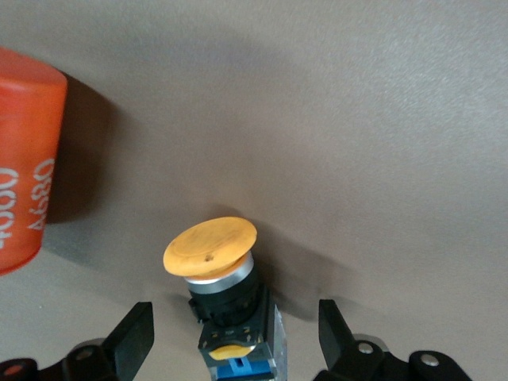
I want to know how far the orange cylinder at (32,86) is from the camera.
The orange cylinder at (32,86) is at a depth of 3.9 in.
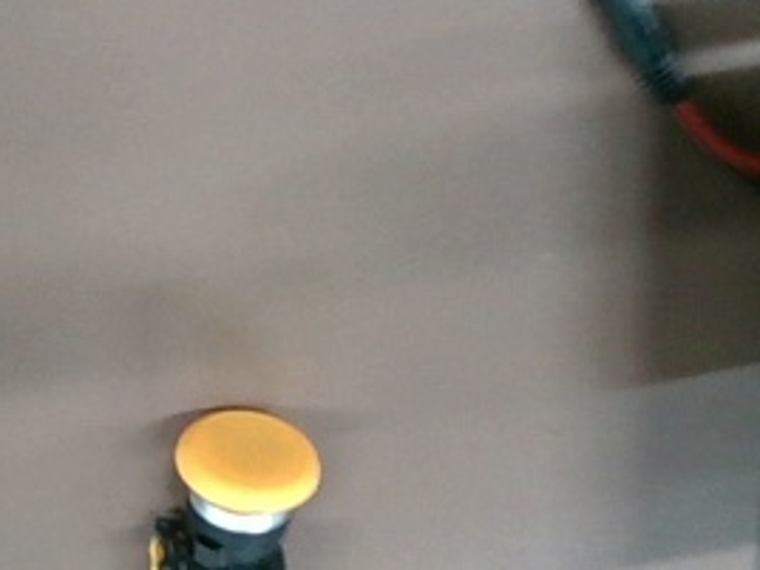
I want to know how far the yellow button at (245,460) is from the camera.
The yellow button at (245,460) is at a depth of 11.5 in.
